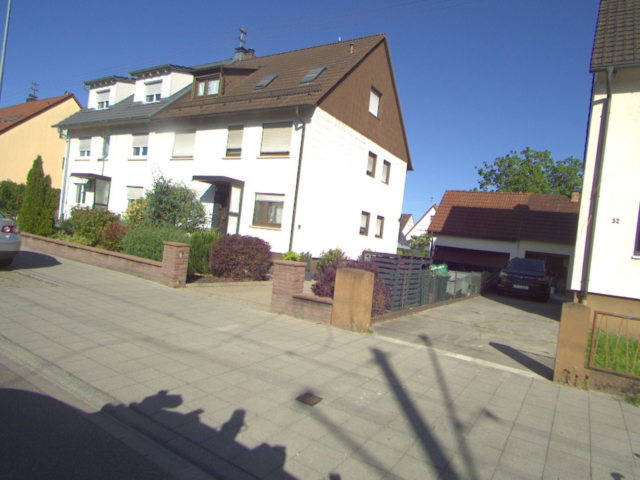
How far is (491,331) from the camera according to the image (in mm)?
7678

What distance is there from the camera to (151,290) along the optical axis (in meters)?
8.50

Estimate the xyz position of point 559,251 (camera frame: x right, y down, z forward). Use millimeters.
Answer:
(13124, 613, 20833)

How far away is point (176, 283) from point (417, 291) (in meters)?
5.51

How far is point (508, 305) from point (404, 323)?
6.94 meters

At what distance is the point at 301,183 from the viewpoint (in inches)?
583

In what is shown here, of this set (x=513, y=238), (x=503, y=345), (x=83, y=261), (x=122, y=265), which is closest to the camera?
(x=503, y=345)

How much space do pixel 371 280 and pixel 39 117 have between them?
120ft

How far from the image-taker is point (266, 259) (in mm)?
11729

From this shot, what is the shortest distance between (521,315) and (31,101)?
47.2 m

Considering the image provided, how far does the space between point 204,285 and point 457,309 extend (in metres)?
6.56

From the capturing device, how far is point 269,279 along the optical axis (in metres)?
12.4

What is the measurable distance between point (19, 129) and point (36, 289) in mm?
32152

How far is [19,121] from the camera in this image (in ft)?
107

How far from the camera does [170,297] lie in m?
7.93

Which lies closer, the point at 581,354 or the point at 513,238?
the point at 581,354

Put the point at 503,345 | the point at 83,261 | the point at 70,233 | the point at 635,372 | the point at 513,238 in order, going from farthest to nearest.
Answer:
the point at 513,238 > the point at 70,233 > the point at 83,261 > the point at 503,345 > the point at 635,372

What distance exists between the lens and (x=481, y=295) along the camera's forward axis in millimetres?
14569

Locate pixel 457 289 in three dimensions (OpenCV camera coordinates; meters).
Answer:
(4.19, 1.46, 11.74)

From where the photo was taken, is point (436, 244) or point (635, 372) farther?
point (436, 244)

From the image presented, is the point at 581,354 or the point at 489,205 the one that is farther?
the point at 489,205

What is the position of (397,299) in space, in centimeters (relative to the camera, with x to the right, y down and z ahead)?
(166, 122, 826)

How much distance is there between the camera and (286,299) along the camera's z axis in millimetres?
7179
